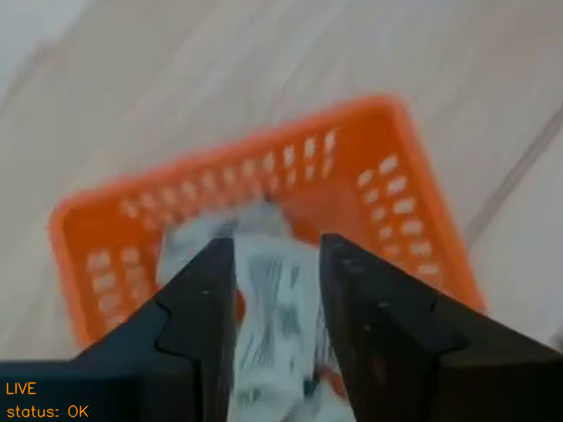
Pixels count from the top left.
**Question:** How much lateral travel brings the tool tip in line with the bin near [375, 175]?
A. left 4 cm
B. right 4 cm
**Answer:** B

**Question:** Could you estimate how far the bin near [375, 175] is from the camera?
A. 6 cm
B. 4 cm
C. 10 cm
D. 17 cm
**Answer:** D

